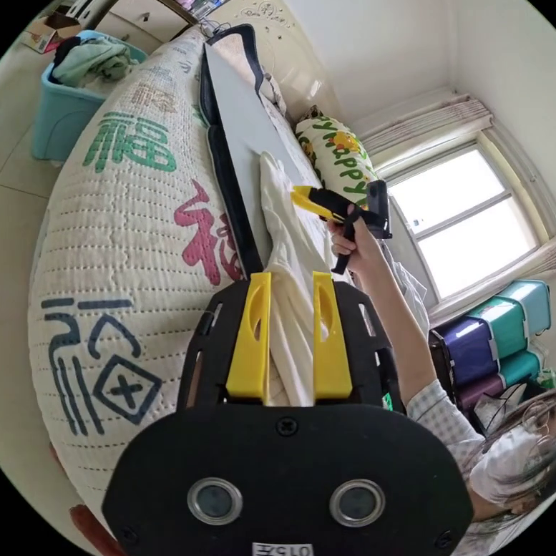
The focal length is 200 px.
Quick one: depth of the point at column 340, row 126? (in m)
1.233 m
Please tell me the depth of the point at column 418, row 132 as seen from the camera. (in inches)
52.3 in
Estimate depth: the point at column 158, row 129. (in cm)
15.1 cm
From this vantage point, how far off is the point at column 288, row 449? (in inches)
1.6 in
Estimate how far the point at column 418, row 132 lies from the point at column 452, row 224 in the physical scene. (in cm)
96.6 cm
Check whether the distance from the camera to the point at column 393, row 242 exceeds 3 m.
No
